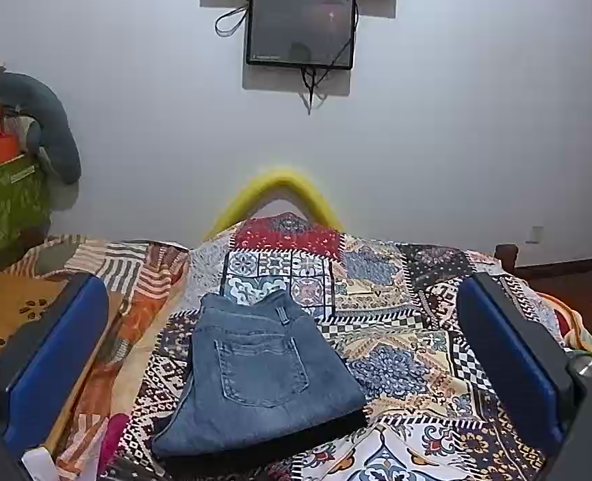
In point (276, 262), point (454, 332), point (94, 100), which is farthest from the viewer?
point (94, 100)

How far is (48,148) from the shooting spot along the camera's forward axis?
139.2 centimetres

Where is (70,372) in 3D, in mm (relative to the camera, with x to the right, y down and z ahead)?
(-56, 36, 94)

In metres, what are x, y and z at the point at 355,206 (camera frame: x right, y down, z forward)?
(0.244, -0.138, 1.723)

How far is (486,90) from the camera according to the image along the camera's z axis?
1569 millimetres

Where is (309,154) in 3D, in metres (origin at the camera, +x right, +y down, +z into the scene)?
(0.051, -0.335, 1.622)

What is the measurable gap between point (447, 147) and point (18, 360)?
5.809ft

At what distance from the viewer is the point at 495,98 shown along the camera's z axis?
1.586 m

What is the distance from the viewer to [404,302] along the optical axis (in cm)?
79.4

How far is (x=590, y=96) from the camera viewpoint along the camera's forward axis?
1.611 meters

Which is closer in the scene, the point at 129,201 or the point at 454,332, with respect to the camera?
the point at 454,332

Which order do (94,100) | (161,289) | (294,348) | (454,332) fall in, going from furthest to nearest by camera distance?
(94,100) → (161,289) → (454,332) → (294,348)

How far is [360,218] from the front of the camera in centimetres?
174.8

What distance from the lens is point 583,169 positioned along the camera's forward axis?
176.0cm

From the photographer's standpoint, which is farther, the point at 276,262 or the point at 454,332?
the point at 276,262

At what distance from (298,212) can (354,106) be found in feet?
1.555

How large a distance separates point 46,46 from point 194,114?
2.311 feet

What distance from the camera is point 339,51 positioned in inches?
55.32

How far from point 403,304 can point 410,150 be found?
1.020 metres

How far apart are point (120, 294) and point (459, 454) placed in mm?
710

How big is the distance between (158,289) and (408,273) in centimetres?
58.3

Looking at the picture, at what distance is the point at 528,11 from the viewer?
1.440 m

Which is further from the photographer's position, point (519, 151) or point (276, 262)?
point (519, 151)
